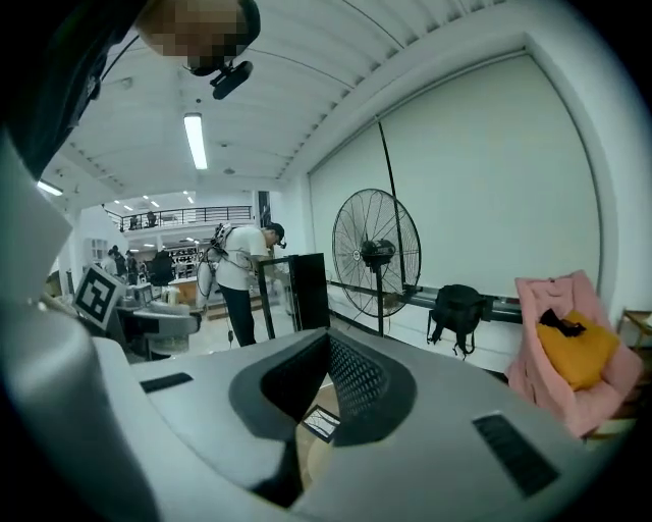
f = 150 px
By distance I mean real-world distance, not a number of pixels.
How far is the spot at [418, 305] away from the spot at [246, 314]?
Answer: Looks like 1.81 m.
I want the one farther from the camera, the spot at [467, 311] or the spot at [246, 314].
Answer: I think the spot at [246, 314].
Which is closer: the spot at [332, 200], the spot at [459, 221]?
Answer: The closer one is the spot at [459, 221].
whether the spot at [418, 305] is farther from the viewer than the spot at [328, 153]
(Y/N)
Answer: N.
distance camera the spot at [204, 326]
Answer: 2.12 m, roughly.
In three-dimensional space, how far apart are the spot at [467, 311] and the spot at [459, 221]?
Answer: Roughly 0.73 m in a straight line.
Give an estimate of the distance between the spot at [328, 153] and the spot at [204, 326].
Answer: 3.72 m or so.
